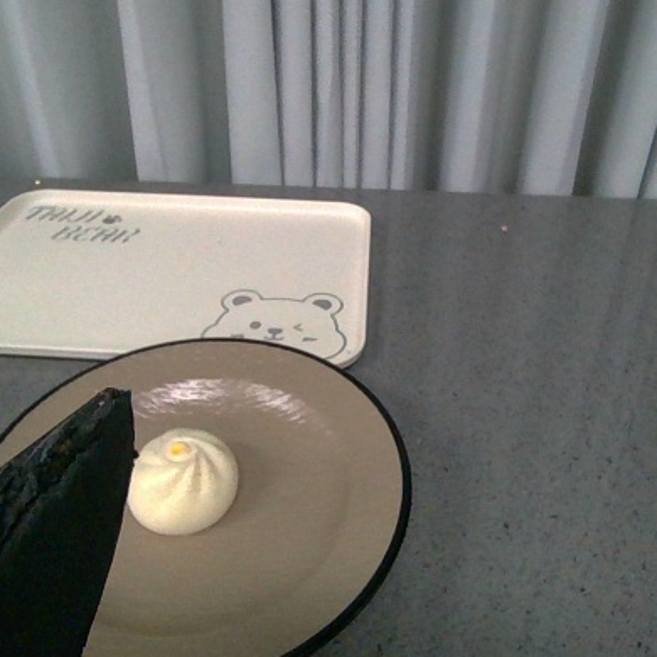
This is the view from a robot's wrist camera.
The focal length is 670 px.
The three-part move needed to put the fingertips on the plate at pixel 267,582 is 4.2 cm left, 22.6 cm down and 12.6 cm forward.
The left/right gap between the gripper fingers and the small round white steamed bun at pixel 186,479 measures 8.4 cm left.
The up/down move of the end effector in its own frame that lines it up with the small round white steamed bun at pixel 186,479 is 19.2 cm down.
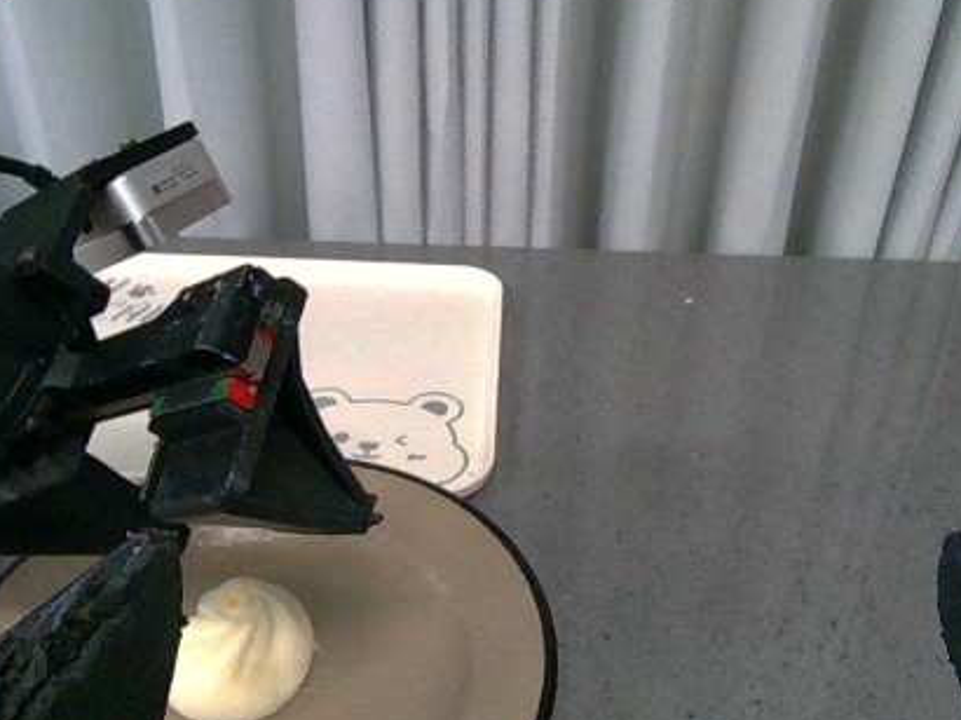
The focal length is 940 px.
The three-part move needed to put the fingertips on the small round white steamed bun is 8.7 cm left, 18.7 cm down and 16.4 cm forward.
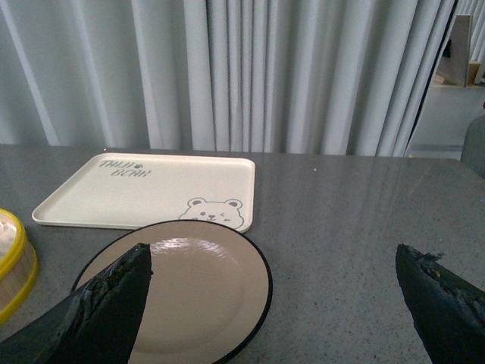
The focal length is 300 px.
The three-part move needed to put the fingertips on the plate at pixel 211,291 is 4.7 cm left, 22.5 cm down and 17.7 cm forward.
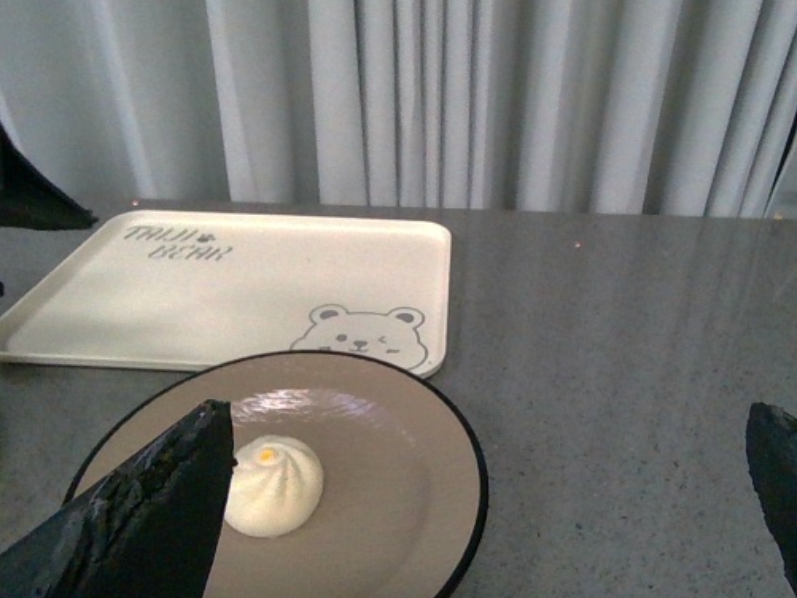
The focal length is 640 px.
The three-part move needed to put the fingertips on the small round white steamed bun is 8.7 cm left, 19.3 cm down and 15.3 cm forward.
